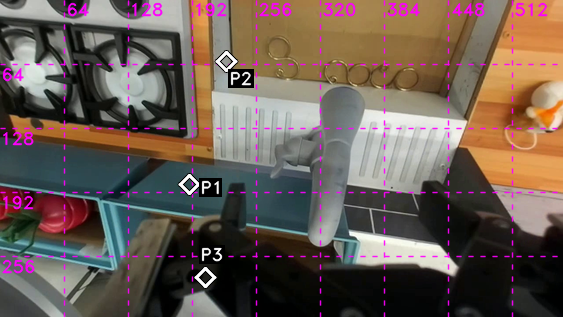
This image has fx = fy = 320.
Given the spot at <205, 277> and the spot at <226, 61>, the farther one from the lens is the spot at <226, 61>.
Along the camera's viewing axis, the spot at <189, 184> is 412 millimetres out.
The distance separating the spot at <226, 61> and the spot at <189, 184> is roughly 190 millimetres.
